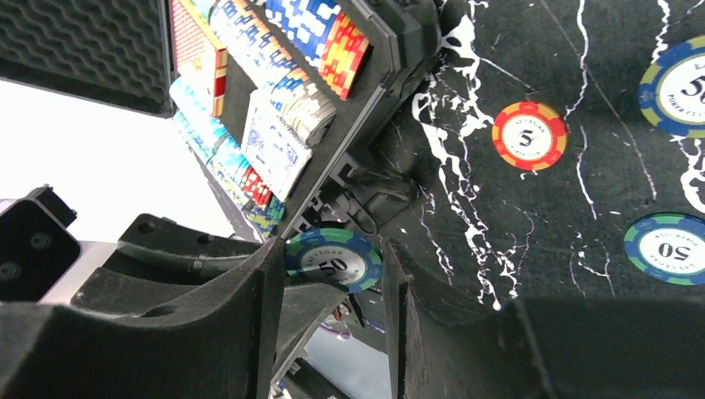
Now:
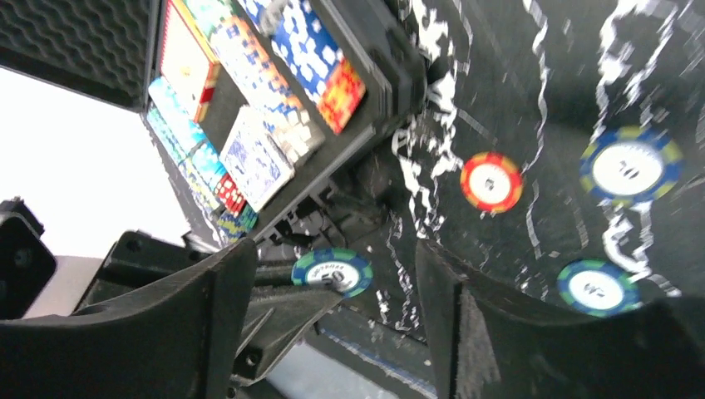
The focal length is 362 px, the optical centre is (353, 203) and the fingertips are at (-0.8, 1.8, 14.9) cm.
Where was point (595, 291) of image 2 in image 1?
[674, 252]
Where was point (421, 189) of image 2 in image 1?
[450, 155]
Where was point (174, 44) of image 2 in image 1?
[184, 40]
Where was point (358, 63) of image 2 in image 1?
[356, 12]
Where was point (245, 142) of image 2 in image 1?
[260, 128]
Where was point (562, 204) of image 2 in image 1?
[619, 150]
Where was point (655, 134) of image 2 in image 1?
out of view
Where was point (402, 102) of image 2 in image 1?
[411, 51]
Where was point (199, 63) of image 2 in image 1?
[207, 53]
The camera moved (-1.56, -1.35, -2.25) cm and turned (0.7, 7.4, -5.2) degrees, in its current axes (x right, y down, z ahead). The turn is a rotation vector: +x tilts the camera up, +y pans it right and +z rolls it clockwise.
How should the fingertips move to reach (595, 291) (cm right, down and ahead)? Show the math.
Match in image 1: (674, 252)
Lens distortion: small
Corrected for the turn = (674, 252) rotated by (-0.7, -7.4, 5.2) degrees = (594, 276)
Shift in y = 276 - 291 = -15 px
Pixels from centre = 276 - 203 = 73 px
Depth = (focal length * move down - pixels from centre * move ahead) / shift = (362 * (-1.35) - 73 * (-2.25)) / (-15) = (-488.7 - (-164.25)) / (-15) = -324.45 / (-15) = 21.6 cm
Right of the camera ~ 14.6 cm
Down from the camera ~ 5.4 cm
From the fingertips = (right, down, depth) - fingertips = (14.6, 5.4, 21.6) - (-0.8, 1.8, 14.9) = (15.4, 3.6, 6.7) cm
Between the fingers? no
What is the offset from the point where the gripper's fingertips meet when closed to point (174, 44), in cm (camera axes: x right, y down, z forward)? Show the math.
Match in image 1: (184, 40)
Lens distortion: small
Corrected for the turn = (184, 40) rotated by (-0.7, -7.4, 5.2) degrees = (141, 16)
Shift in x = 141 - 174 = -33 px
Pixels from centre = 141 - 353 = -212 px
Depth = (focal length * move right - pixels from centre * move ahead) / shift = (362 * (-1.56) - (-212) * (-2.25)) / (-33) = (-564.72 - 477) / (-33) = -1041.72 / (-33) = 31.6 cm
Right of the camera ~ -15.9 cm
Down from the camera ~ -14.0 cm
From the fingertips = (right, down, depth) - fingertips = (-15.9, -14.0, 31.6) - (-0.8, 1.8, 14.9) = (-15.1, -15.8, 16.7) cm
Between the fingers? no
